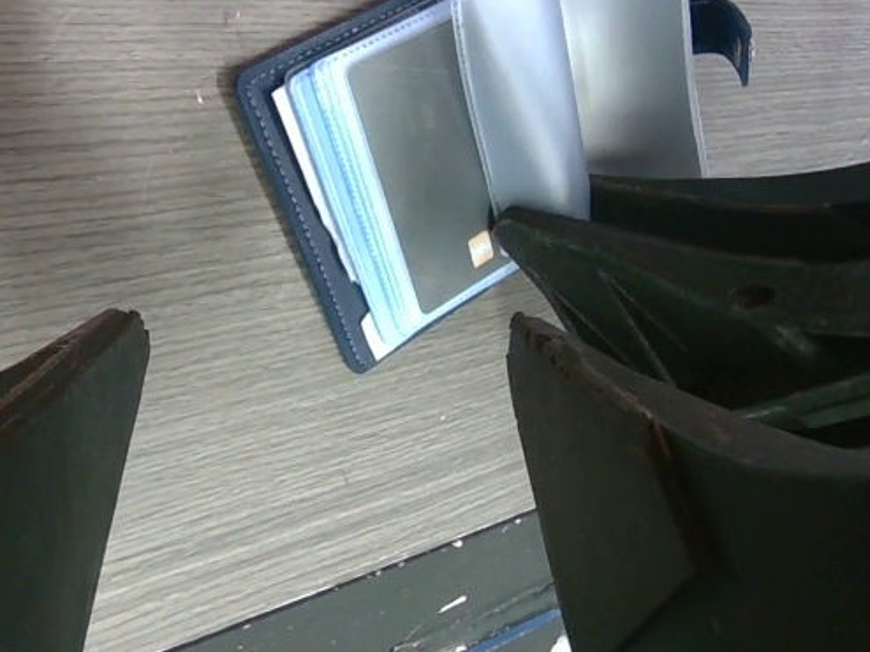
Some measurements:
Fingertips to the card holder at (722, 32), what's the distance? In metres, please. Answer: 0.19 m
